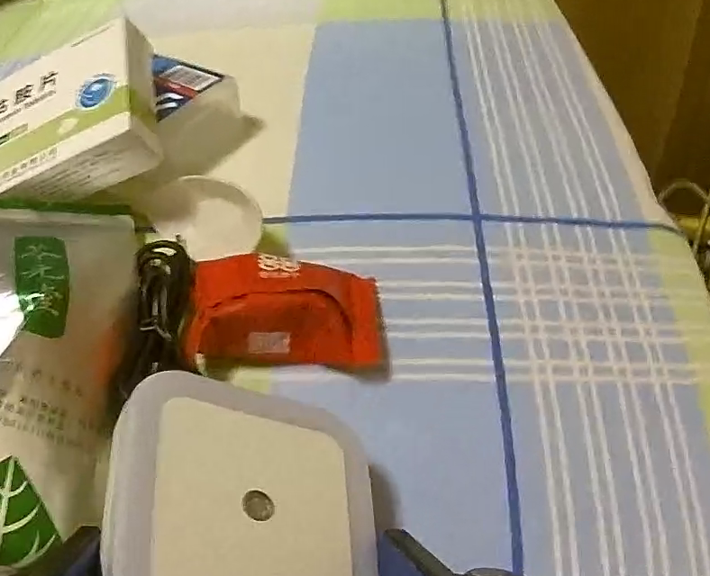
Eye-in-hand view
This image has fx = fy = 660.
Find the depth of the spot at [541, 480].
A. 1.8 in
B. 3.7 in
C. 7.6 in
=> C. 7.6 in
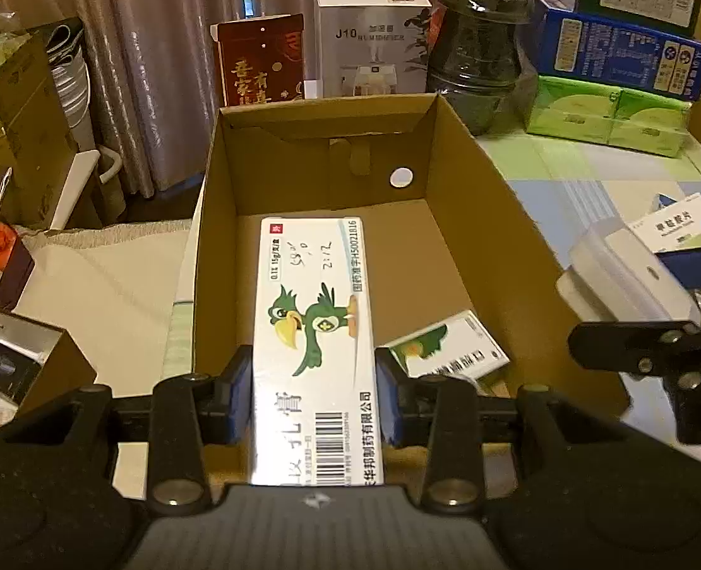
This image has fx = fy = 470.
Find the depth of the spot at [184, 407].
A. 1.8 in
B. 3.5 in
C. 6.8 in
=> B. 3.5 in
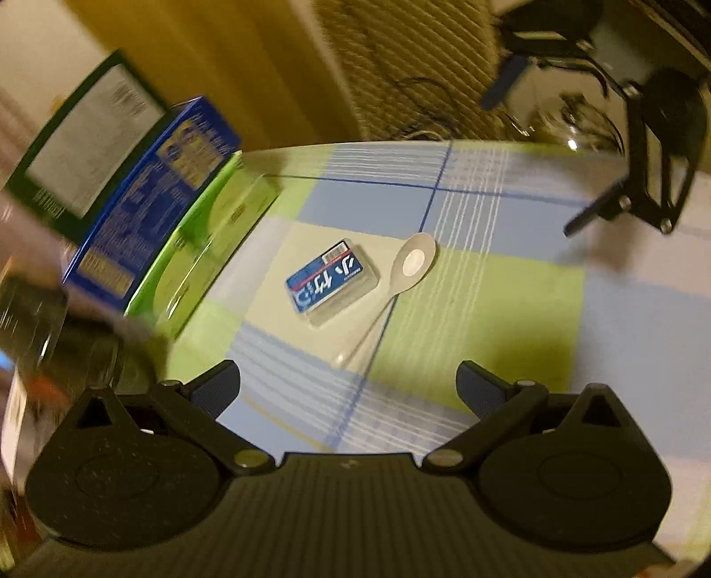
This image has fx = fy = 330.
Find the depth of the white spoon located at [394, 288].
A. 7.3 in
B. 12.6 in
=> B. 12.6 in
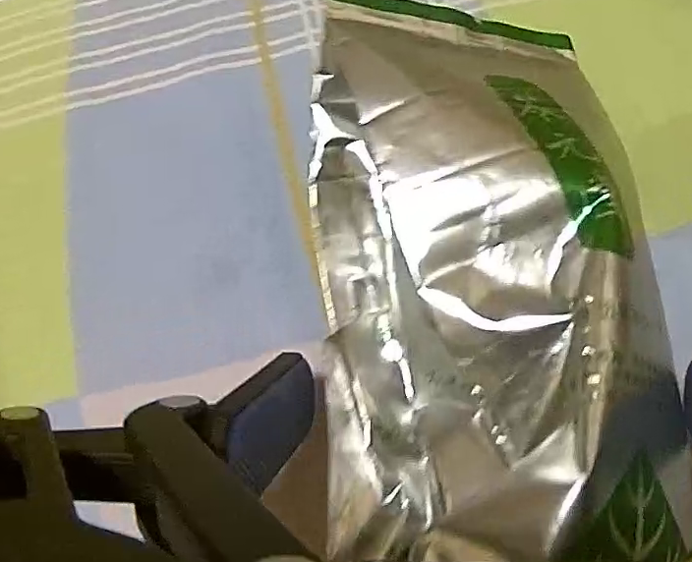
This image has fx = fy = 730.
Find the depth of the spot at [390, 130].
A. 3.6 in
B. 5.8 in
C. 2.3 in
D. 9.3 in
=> B. 5.8 in
